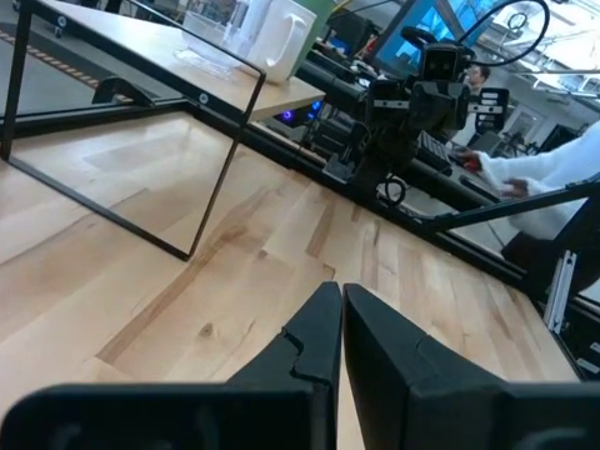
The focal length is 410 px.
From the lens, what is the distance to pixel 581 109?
4.13m

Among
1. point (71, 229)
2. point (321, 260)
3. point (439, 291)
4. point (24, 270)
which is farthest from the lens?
point (439, 291)

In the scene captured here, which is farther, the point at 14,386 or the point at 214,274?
the point at 214,274

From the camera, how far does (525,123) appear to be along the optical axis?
432.8 centimetres

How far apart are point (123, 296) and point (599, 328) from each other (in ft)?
4.16

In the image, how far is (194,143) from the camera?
73.1 cm

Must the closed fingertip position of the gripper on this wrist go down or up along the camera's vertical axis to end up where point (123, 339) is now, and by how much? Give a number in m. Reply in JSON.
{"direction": "down", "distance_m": 0.071}

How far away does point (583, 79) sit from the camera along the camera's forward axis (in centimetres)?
430.5

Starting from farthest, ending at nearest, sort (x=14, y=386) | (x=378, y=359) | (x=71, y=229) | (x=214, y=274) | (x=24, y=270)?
(x=214, y=274), (x=71, y=229), (x=24, y=270), (x=14, y=386), (x=378, y=359)

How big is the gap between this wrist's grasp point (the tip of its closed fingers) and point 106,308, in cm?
29.6

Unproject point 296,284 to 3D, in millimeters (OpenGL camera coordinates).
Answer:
(-4, -75, -508)

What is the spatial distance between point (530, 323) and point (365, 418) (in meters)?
0.82

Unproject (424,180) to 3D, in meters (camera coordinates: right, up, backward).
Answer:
(0.332, 0.118, -1.078)

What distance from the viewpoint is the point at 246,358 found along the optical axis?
0.37m

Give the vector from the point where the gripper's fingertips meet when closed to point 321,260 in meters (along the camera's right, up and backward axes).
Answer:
(0.020, -0.031, -0.477)

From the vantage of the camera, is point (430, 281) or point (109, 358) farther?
point (430, 281)

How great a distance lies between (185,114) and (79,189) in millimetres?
406

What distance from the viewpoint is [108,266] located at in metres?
0.39

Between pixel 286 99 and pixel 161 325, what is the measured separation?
322 mm

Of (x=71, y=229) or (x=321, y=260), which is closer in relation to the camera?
(x=71, y=229)

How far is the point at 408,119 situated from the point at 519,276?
0.47 meters

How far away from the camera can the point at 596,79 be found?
4.26m

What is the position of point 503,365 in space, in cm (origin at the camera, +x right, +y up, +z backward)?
(29.6, -20.5, -57.9)

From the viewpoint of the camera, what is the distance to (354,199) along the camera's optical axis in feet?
2.80

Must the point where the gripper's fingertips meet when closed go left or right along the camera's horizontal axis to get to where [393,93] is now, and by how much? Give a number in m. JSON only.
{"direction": "right", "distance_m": 0.150}

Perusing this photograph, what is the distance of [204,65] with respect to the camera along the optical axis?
439mm

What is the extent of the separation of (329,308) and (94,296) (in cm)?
32.0
